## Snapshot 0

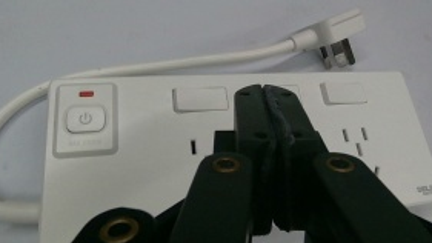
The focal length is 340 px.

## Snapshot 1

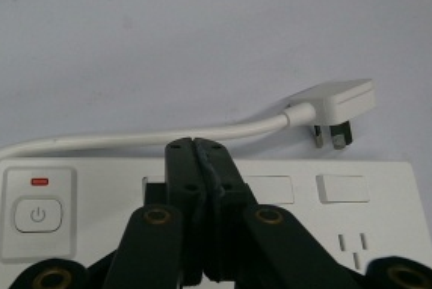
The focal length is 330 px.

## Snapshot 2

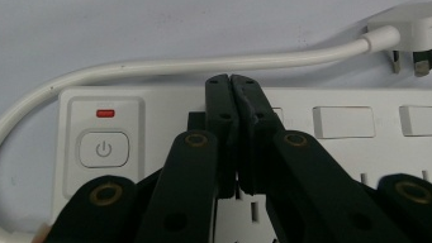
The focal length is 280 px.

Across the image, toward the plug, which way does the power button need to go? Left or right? right
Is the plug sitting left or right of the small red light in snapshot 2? right
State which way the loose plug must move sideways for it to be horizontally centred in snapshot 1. left
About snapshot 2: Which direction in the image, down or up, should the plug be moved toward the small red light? down
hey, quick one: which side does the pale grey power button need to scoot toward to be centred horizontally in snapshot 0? right
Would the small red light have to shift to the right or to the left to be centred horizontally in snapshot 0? right
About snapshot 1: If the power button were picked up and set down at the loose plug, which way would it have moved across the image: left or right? right
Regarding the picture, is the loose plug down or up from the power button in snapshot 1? up
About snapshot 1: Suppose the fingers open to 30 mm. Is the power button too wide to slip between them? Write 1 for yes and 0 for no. 0
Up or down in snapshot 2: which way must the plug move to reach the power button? down
